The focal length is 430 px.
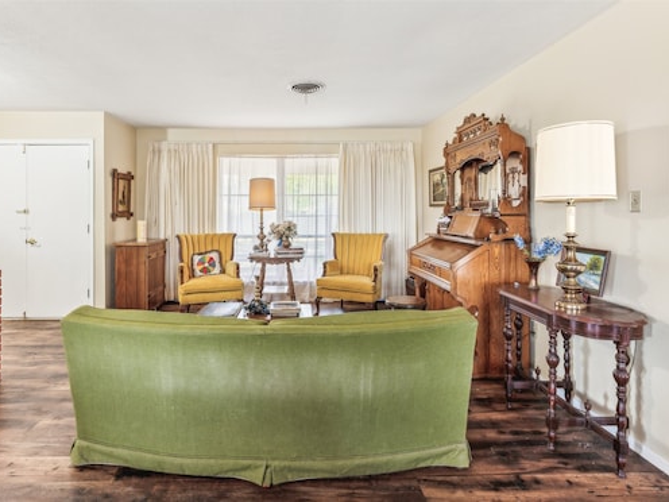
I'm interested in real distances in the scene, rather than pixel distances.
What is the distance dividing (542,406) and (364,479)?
4.73 ft

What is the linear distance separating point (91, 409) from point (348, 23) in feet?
8.17

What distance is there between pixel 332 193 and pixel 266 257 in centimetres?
155

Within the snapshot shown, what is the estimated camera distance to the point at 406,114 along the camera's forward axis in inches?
192

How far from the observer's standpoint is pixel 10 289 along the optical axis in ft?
14.9

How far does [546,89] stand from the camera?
3.03m

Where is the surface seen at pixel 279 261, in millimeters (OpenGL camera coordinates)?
(-612, -111, -4723)

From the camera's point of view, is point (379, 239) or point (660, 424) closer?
point (660, 424)

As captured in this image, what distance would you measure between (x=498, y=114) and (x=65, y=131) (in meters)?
4.38

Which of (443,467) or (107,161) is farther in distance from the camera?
(107,161)

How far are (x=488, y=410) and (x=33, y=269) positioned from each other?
4734 mm

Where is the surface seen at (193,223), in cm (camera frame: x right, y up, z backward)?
(-186, 37, -556)

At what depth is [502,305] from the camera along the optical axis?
10.3ft

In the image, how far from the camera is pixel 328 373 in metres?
1.76

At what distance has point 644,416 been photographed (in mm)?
2221

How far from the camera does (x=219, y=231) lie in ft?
18.5

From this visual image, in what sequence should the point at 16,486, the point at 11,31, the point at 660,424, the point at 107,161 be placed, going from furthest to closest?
the point at 107,161, the point at 11,31, the point at 660,424, the point at 16,486

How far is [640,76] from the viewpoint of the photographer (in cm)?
222

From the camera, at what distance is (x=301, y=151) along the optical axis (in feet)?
18.8

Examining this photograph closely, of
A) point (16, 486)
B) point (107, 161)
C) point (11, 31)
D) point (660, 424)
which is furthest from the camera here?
point (107, 161)

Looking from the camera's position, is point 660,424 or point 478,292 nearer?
point 660,424

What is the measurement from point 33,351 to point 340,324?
323cm

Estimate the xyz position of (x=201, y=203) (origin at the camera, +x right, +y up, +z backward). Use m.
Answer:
(-1.76, 0.63, -5.56)
